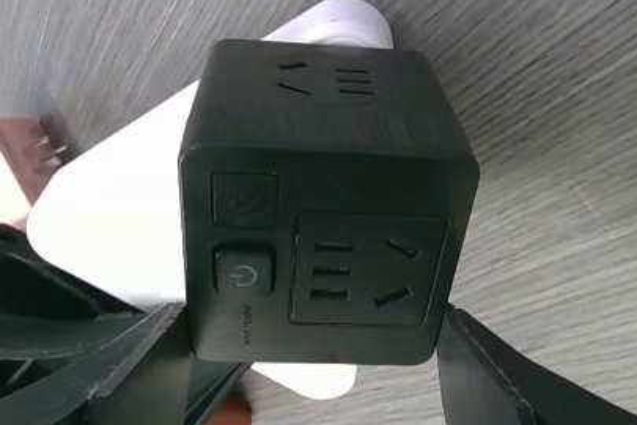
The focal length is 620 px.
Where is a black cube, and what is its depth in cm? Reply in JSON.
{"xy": [327, 222], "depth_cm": 12.2}
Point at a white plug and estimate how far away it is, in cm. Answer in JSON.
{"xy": [115, 199], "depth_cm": 19.2}
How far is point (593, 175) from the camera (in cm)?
16.8
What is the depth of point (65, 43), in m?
0.33
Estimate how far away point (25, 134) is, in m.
0.37
